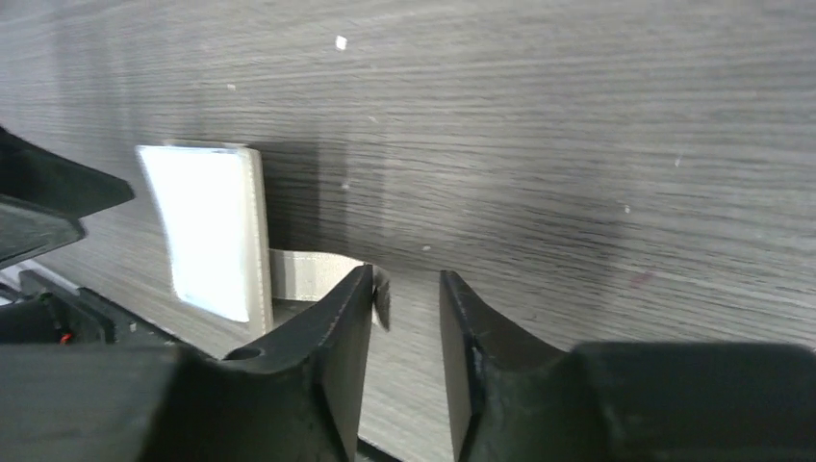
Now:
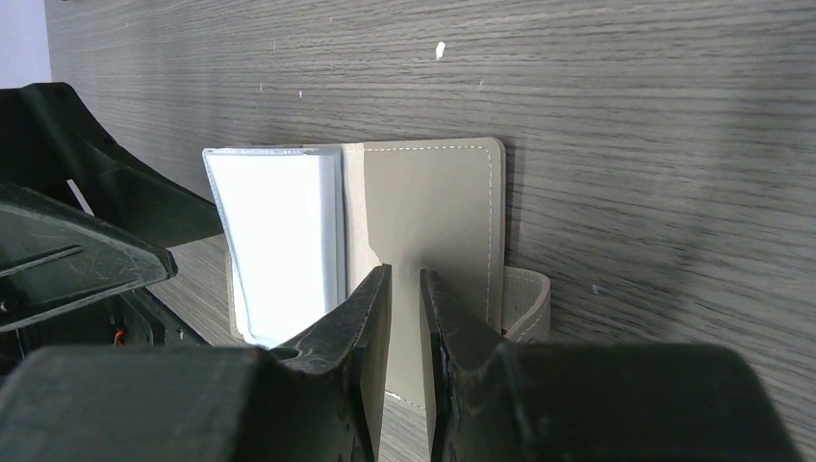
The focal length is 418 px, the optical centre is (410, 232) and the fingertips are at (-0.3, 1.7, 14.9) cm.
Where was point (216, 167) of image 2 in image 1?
[151, 163]
